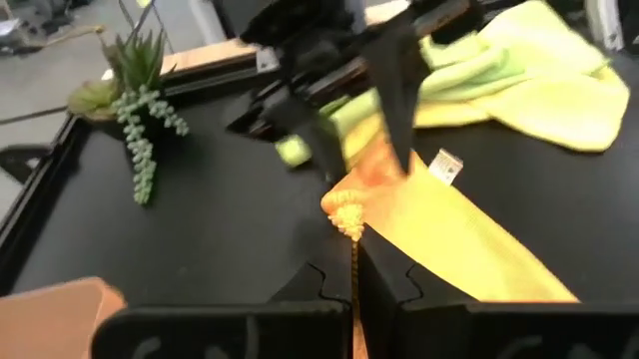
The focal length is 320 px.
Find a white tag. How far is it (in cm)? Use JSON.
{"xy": [445, 166], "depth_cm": 32.0}
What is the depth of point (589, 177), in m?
0.29
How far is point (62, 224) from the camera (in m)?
0.36
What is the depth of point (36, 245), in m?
0.35
